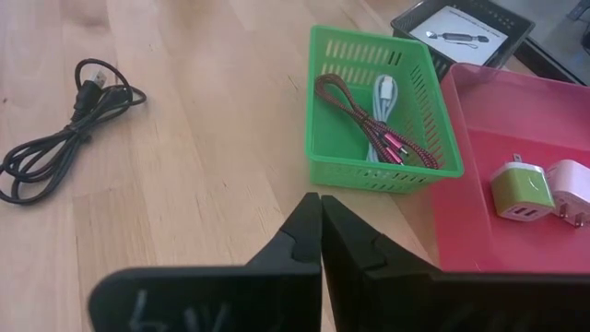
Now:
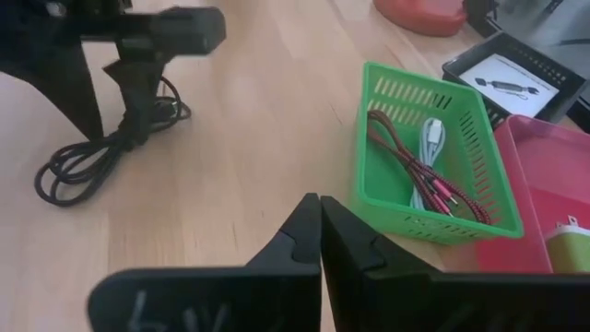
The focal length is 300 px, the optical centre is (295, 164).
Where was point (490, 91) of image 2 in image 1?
[440, 43]
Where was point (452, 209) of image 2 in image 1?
[403, 159]
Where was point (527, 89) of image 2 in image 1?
[477, 38]
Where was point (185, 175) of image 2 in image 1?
[145, 158]
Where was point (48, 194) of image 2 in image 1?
[9, 195]
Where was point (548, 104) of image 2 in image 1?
[497, 51]
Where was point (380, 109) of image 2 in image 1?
[334, 72]
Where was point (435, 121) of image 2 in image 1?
[386, 77]
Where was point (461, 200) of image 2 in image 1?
[411, 150]
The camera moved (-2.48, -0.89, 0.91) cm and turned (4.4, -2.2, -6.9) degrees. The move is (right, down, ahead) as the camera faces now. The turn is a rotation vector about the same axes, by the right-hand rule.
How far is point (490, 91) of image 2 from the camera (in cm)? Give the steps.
Same point in image 1: (440, 43)
Lens distortion: small
Corrected for the turn = (440, 43) rotated by (-4.4, 2.2, 6.9) degrees = (463, 85)
Parallax in x = 463 − 490 = -27 px
Pixels from centre = 463 − 295 = 168 px
Depth = (focal length × move right − pixels from centre × move ahead) ÷ parallax = (300 × (-2.48) − 168 × 0.91) ÷ (-27) = (-744 − 152.88) ÷ (-27) = -896.88 ÷ (-27) = 33.2 cm
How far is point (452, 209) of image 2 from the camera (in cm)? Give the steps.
Same point in image 1: (403, 159)
Lens distortion: small
Corrected for the turn = (403, 159) rotated by (-4.4, 2.2, 6.9) degrees = (415, 196)
Parallax in x = 415 − 452 = -37 px
Pixels from centre = 415 − 295 = 120 px
Depth = (focal length × move right − pixels from centre × move ahead) ÷ parallax = (300 × (-2.48) − 120 × 0.91) ÷ (-37) = (-744 − 109.2) ÷ (-37) = -853.2 ÷ (-37) = 23.1 cm
